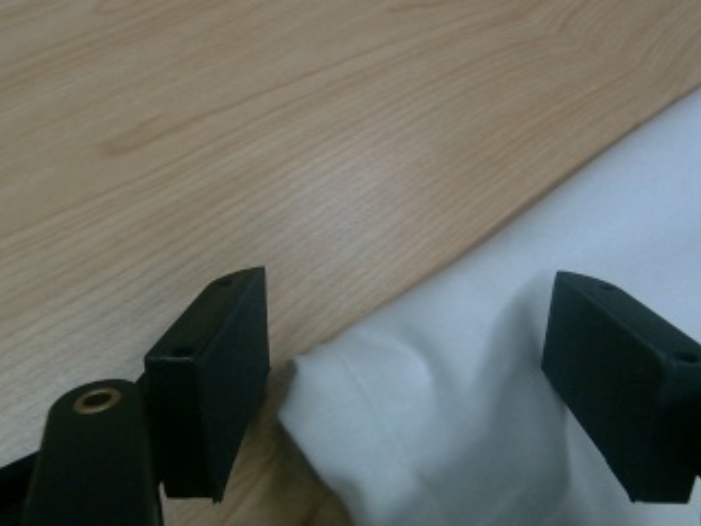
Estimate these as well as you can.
[request] Depth estimate for pixel (281, 134), please. (Unit: mm) Tell me briefly.
[reply] That's 144 mm.
[request] What's the camera's distance to pixel (441, 143) (mm)? Tell me briefly.
[reply] Depth: 151 mm.
[request] Judging from the image, how far is pixel (572, 448) from pixel (136, 272) (mm)? Tell me briefly.
[reply] About 104 mm.
[request] depth of pixel (537, 494)
(Unit: mm) Tell me briefly.
[reply] 83 mm or so.
[request] When you look at this photo, can you tell me which of the two, pixel (47, 134) or pixel (572, 448), is positioned farther away from the camera that took it? Tell me briefly.
[reply] It would be pixel (47, 134).
